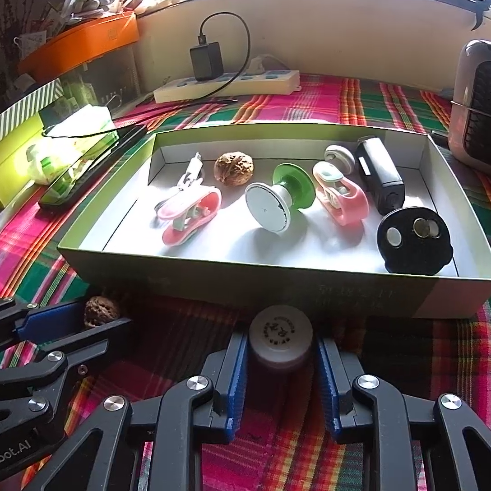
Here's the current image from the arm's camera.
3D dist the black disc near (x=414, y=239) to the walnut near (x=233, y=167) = 0.133 m
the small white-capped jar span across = 0.026 m
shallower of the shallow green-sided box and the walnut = the shallow green-sided box
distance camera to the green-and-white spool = 0.150 m
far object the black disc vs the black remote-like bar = the black remote-like bar
